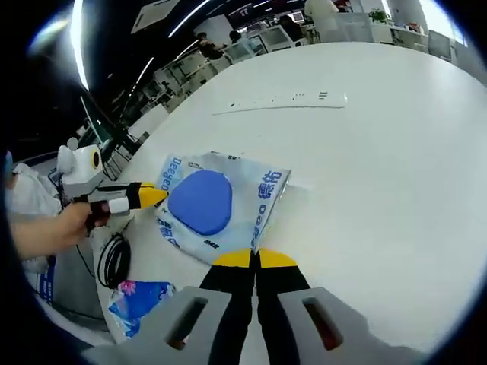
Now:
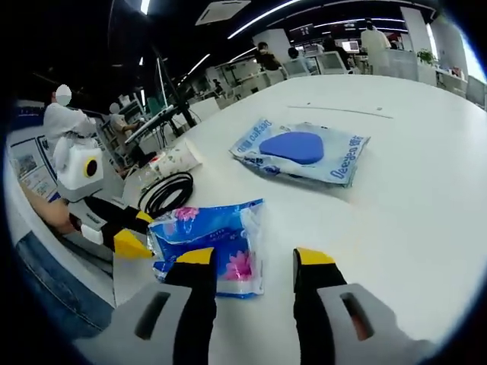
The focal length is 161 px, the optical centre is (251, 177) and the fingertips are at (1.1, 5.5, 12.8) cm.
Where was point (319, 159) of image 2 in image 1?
[225, 225]
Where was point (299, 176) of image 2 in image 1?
[201, 259]
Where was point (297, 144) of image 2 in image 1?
[200, 198]
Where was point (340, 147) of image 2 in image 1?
[249, 198]
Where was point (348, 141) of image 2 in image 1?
[258, 189]
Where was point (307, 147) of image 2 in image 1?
[210, 204]
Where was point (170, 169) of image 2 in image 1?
[110, 233]
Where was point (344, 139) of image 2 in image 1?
[256, 180]
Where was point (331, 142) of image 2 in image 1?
[240, 188]
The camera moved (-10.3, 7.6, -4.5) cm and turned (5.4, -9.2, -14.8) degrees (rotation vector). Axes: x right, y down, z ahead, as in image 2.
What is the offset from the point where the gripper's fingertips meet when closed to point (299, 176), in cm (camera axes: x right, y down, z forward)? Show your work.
Same point in image 1: (201, 259)
Lens distortion: too large to triangulate
Estimated depth ≈ 17.6 cm
Right of the camera = (x - centre x) × depth / focal length = (299 - 251) × 17.6 / 161 = 5.2 cm
Down from the camera = (y - centre y) × depth / focal length = (176 - 177) × 17.6 / 161 = -0.1 cm
Offset = (right, down, depth) - fingertips = (5.2, -0.1, 17.6) - (1.1, 5.5, 12.8) = (4.1, -5.6, 4.8) cm
Between the fingers? no
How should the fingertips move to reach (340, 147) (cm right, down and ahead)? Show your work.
Same point in image 1: (249, 198)
Lens distortion: too large to triangulate
Estimated depth ≈ 18.5 cm
Right of the camera ≈ 11.6 cm
Down from the camera ≈ -4.0 cm
Offset = (right, down, depth) - fingertips = (11.6, -4.0, 18.5) - (1.1, 5.5, 12.8) = (10.5, -9.5, 5.7) cm
Between the fingers? no
